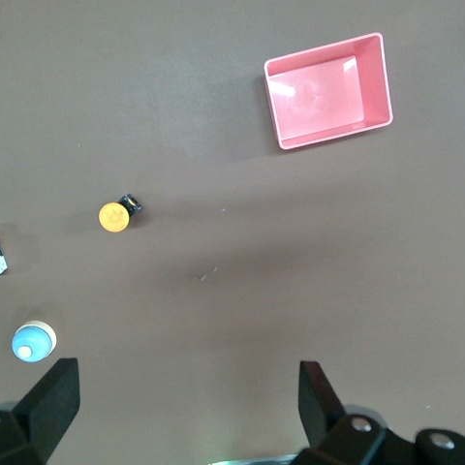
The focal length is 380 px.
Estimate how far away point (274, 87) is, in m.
0.52
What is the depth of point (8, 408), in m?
0.65
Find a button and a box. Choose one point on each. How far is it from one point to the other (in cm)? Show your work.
Button: at (114, 214), depth ≈ 48.7 cm
Box: at (327, 89), depth ≈ 52.4 cm
Difference across the image ≈ 33.9 cm
Depth difference = 52.4 - 48.7 = 3.7 cm
Total distance = sqrt(difference across the image^2 + depth difference^2) = sqrt(33.9^2 + 3.7^2) = 34.1 cm
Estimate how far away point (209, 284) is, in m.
0.59
